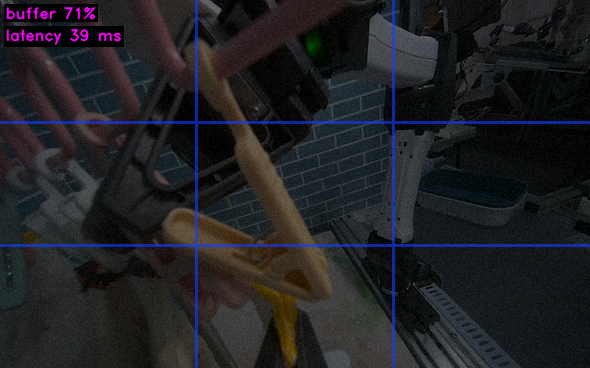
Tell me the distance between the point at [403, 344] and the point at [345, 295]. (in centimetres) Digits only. 14.0
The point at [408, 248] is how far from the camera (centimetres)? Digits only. 41.4
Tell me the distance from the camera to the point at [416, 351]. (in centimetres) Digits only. 37.4
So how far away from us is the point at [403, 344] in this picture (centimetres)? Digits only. 39.0
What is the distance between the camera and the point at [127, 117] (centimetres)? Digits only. 6.2
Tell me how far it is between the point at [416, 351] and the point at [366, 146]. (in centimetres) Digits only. 52.5
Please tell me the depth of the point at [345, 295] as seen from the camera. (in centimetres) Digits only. 50.0
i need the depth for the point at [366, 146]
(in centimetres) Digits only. 68.7
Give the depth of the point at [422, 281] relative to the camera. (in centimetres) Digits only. 48.0
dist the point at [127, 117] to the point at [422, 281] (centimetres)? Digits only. 59.0
